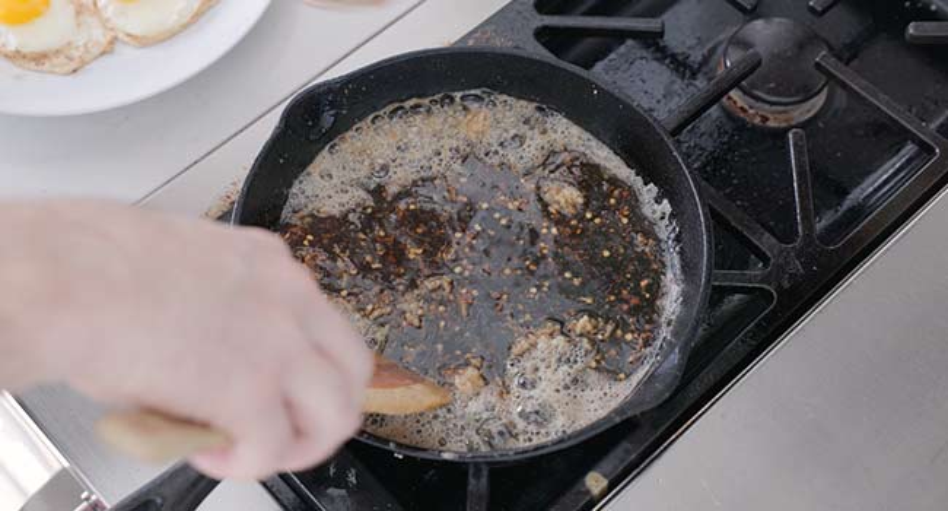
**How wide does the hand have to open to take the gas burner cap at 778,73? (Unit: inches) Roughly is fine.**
3 in

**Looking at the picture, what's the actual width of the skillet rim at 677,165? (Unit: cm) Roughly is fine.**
30 cm

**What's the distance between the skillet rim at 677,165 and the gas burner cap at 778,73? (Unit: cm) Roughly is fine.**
17 cm

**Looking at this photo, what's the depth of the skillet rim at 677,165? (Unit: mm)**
1187 mm

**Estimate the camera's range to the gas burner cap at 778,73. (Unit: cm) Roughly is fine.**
130 cm

